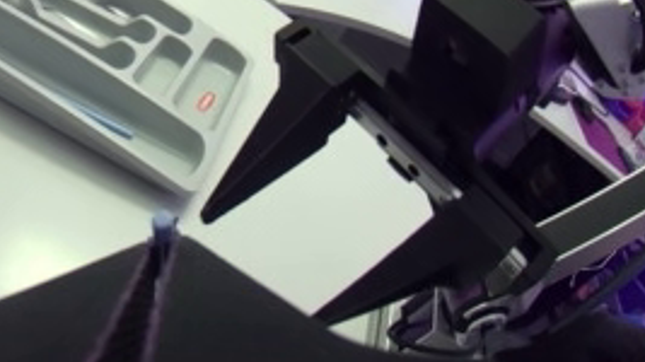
Question: How far is the surface at 172,201 from me, looking through this camera, in centimeters? A rough figure will do.
Answer: 53 cm

Question: How far does the surface at 411,199 sit from the surface at 373,276, in centimeters? A rough figure will do.
Answer: 58 cm

Question: Could you estimate how far the surface at 254,215 is from the camera, in centimeters? A rough figure will do.
Answer: 58 cm

Question: Depth to the surface at 619,136, please. Report lengths in centimeters. A rough figure will do.
Answer: 181 cm

Question: Does the surface at 373,276 appear closer to the camera than the surface at 411,199 in this picture?
Answer: yes

Question: Give me the direct distance from the surface at 346,182 to the surface at 254,215. Report lengths in centimeters. A rough figure will do.
Answer: 17 cm

Question: Compute the depth of the surface at 346,182 in camera coordinates. Report lengths in centimeters. A rough figure will do.
Answer: 71 cm

